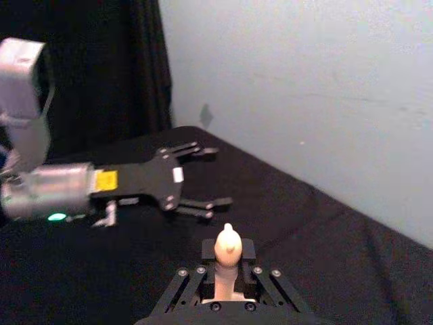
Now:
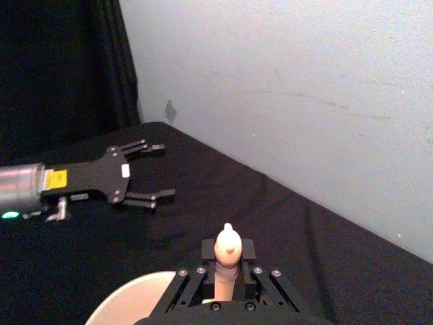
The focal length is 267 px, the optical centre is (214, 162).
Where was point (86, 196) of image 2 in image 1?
[136, 200]
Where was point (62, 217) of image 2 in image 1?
[112, 222]
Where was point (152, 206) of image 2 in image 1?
[208, 215]
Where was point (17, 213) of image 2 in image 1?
[64, 215]
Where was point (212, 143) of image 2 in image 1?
[252, 149]
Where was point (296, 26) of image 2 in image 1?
[365, 23]
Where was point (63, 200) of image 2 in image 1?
[112, 203]
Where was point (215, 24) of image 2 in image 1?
[265, 24]
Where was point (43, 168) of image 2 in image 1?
[92, 168]
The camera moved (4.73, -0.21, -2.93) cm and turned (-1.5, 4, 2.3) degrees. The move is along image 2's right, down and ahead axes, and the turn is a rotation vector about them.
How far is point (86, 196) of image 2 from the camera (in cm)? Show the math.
Match in image 1: (136, 200)
Lens distortion: small
Without the rotation = (136, 200) rotated by (1.5, -4, -2.3) degrees = (117, 197)
Parallax in x = 117 − 86 = 31 px
Pixels from centre = 117 − 214 = -97 px
Depth = (focal length × move right − pixels from centre × move ahead) ÷ parallax = (267 × 4.73 − (-97) × (-2.93)) ÷ 31 = (1262.91 − 284.21) ÷ 31 = 978.7 ÷ 31 = 31.6 cm
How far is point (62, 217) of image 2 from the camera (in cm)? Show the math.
Match in image 1: (112, 222)
Lens distortion: small
Without the rotation = (112, 222) rotated by (1.5, -4, -2.3) degrees = (93, 221)
Parallax in x = 93 − 62 = 31 px
Pixels from centre = 93 − 214 = -121 px
Depth = (focal length × move right − pixels from centre × move ahead) ÷ parallax = (267 × 4.73 − (-121) × (-2.93)) ÷ 31 = (1262.91 − 354.53) ÷ 31 = 908.38 ÷ 31 = 29.3 cm
